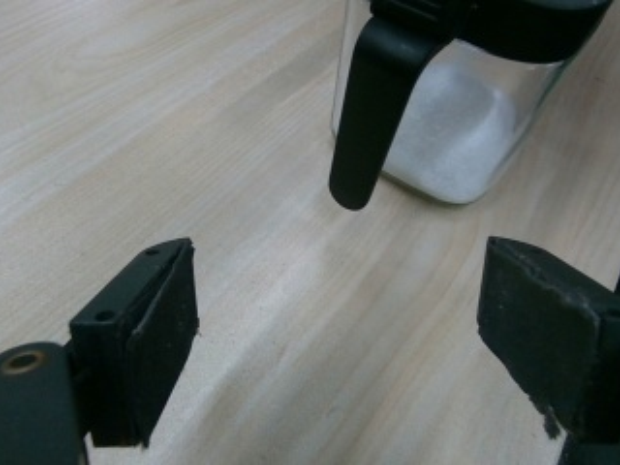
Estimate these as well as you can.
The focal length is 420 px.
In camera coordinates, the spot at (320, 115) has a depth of 0.198m.
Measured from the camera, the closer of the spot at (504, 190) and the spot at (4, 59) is the spot at (504, 190).
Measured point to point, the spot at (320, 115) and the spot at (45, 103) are 0.126m apart.
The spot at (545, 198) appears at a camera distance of 0.178m.
